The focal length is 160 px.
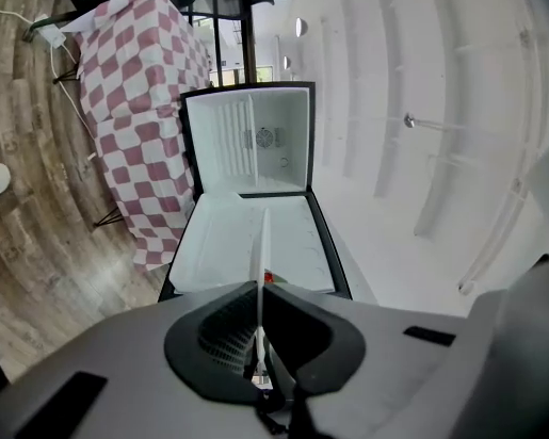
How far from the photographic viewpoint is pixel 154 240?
2.018 feet

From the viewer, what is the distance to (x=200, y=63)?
552 millimetres

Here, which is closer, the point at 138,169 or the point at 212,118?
the point at 138,169

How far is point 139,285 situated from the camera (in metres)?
1.02

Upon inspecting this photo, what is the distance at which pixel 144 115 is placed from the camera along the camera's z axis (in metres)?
0.34

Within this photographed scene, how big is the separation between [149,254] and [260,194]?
59.2 cm

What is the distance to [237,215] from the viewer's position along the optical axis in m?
0.52

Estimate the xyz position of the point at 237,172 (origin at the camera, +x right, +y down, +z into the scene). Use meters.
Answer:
(-0.186, -0.239, 0.770)

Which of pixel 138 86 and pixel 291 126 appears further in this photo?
pixel 291 126

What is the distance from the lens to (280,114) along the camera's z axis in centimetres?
63.8

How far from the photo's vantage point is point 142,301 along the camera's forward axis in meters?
1.02

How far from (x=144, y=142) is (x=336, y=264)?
0.67 metres

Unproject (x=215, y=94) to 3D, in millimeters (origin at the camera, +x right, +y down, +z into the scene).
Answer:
(-185, -406, 412)

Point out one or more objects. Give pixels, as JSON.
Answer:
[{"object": "plate", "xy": [263, 254]}, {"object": "strawberry", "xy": [268, 277]}]

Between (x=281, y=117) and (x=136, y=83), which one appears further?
(x=281, y=117)

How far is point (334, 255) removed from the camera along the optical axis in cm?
40.9

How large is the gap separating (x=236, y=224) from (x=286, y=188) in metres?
0.27

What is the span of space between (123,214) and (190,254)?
1.510 feet
